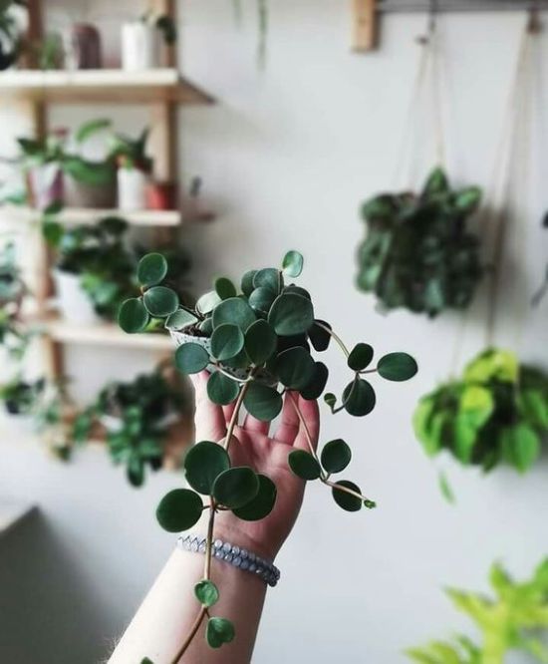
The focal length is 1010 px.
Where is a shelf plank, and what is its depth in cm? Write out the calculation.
Position in the image: (103, 335)
Edge pixels: (39, 324), (172, 344)
Apparent span = √((172 - 39)² + (344 - 324)²) = 134 px
Physical span ≈ 27.8 cm
Depth = focal length × physical span / apparent span = 1010 × 27.8 / 134 = 209.5 cm
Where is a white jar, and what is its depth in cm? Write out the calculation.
Position in the image: (73, 299)
Edge pixels: (57, 270), (88, 324)
Apparent span = √((88 - 57)² + (324 - 270)²) = 62 px
Physical span ≈ 12.9 cm
Depth = focal length × physical span / apparent span = 1010 × 12.9 / 62 = 210.1 cm
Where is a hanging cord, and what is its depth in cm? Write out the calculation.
Position in the image: (506, 171)
Edge pixels: (485, 342), (533, 10)
Apparent span = √((533 - 485)² + (342 - 10)²) = 335 px
Physical span ≈ 65.1 cm
Depth = focal length × physical span / apparent span = 1010 × 65.1 / 335 = 196.3 cm
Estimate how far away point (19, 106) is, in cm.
213.0
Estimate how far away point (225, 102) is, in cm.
205.2
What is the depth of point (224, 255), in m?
2.119
